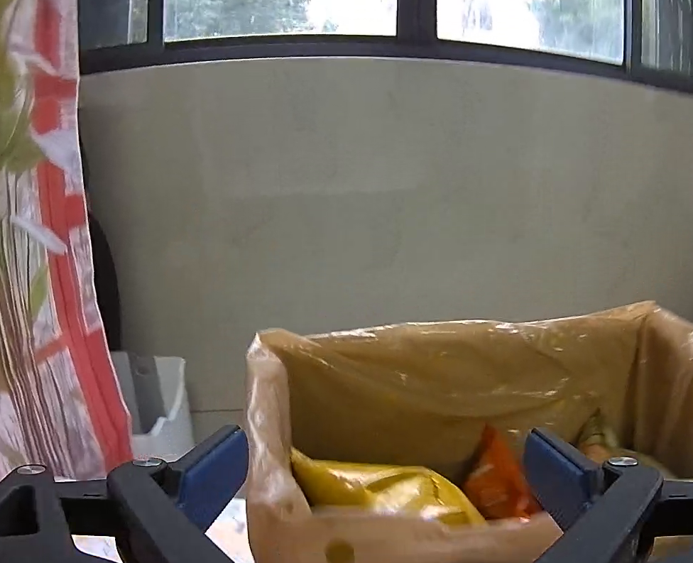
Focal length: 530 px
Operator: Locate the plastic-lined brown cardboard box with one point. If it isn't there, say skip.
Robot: x=409, y=539
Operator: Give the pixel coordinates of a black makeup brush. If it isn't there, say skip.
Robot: skip
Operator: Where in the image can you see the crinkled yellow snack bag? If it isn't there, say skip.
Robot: x=388, y=486
